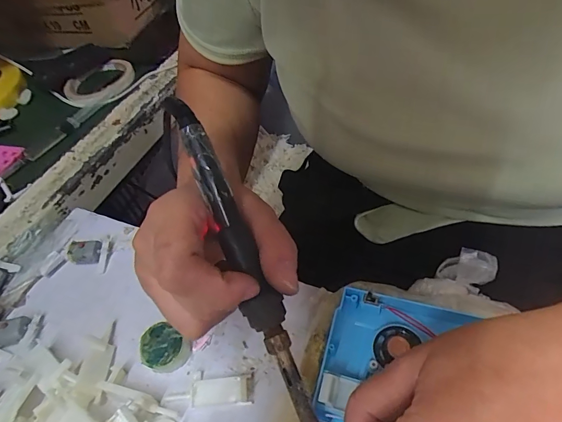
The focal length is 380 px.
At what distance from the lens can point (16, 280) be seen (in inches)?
13.18

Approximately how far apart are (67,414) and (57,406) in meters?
0.02

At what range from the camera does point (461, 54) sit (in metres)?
0.19

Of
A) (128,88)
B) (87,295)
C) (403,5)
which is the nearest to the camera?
(403,5)

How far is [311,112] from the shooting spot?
0.28 meters

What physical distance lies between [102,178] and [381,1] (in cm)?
34.7

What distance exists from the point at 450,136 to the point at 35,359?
0.32 meters

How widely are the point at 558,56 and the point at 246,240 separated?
6.71 inches

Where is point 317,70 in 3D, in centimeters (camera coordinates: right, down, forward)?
(2.4, -9.2, 24.8)

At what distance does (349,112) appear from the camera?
250mm

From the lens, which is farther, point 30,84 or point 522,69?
point 30,84

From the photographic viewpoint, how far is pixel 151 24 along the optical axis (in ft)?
2.18

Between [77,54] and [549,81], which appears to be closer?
[549,81]

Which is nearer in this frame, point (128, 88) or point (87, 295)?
point (87, 295)

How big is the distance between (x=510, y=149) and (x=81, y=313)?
0.33 metres

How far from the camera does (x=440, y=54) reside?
198mm

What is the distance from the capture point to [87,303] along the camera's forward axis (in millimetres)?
313

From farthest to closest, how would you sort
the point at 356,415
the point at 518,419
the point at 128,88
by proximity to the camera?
the point at 128,88 → the point at 356,415 → the point at 518,419

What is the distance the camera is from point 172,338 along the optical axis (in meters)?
0.27

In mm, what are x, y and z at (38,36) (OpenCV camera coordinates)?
(-382, -275, 596)

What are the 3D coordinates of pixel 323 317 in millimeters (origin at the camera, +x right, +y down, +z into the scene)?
(28, 68, 244)

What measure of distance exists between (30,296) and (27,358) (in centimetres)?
7.0

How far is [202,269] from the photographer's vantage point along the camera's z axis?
16.5 cm
